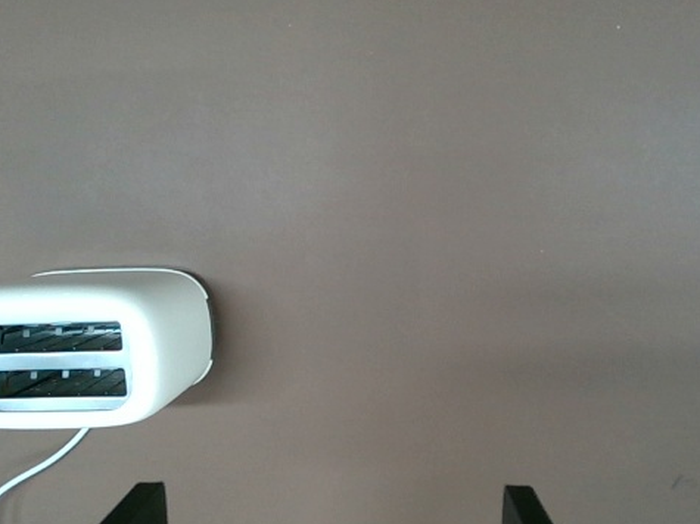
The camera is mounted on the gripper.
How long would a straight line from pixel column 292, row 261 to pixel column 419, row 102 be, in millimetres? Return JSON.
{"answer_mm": 222}
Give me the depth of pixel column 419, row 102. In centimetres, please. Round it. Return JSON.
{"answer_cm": 63}
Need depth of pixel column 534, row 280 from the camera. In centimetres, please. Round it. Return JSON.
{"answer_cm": 63}
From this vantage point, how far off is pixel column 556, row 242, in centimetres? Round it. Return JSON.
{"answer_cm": 63}
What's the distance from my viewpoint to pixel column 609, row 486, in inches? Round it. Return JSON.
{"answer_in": 25}
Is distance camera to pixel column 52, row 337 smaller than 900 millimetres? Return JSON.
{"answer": true}
